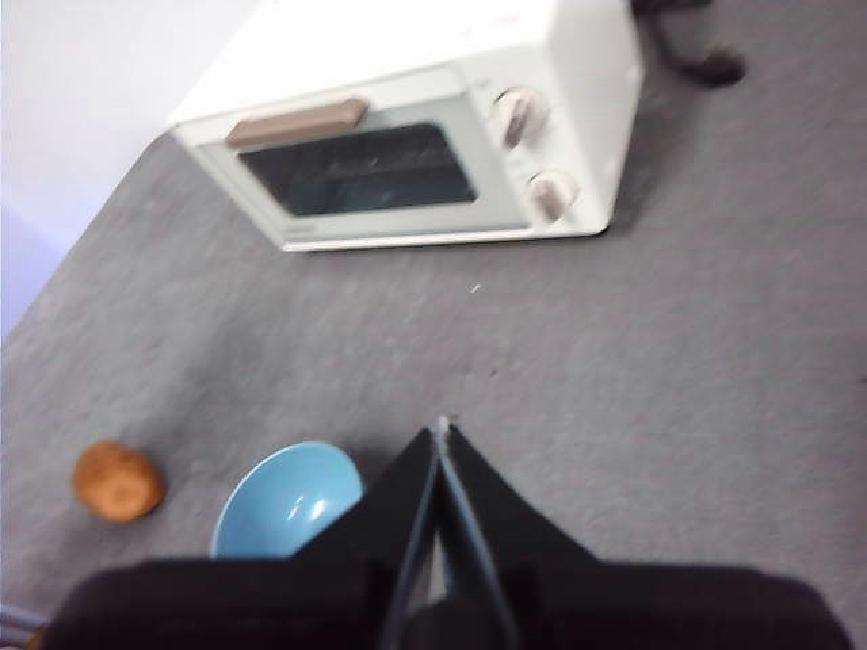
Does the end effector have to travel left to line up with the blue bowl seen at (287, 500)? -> yes
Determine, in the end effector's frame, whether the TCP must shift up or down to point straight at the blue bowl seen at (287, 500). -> In the tool frame, the vertical direction toward the blue bowl seen at (287, 500) is down.
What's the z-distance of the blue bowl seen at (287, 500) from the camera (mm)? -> Along the camera's viewing axis, the blue bowl seen at (287, 500) is 473 mm out.
